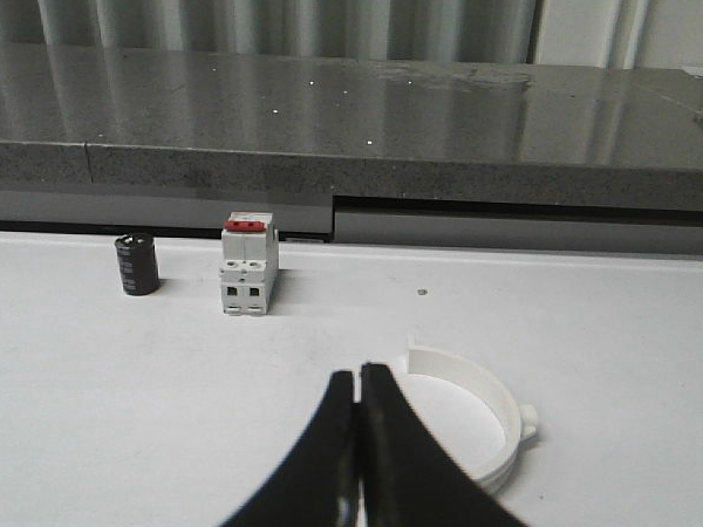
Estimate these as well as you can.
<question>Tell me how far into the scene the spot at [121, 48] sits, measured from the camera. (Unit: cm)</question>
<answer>It's roughly 102.8 centimetres from the lens.</answer>
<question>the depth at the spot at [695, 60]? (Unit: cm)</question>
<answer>Depth: 105.9 centimetres.</answer>
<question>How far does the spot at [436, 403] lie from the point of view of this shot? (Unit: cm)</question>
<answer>It's about 38.7 centimetres away.</answer>
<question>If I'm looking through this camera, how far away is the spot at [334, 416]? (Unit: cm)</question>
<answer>About 9.2 centimetres from the camera.</answer>
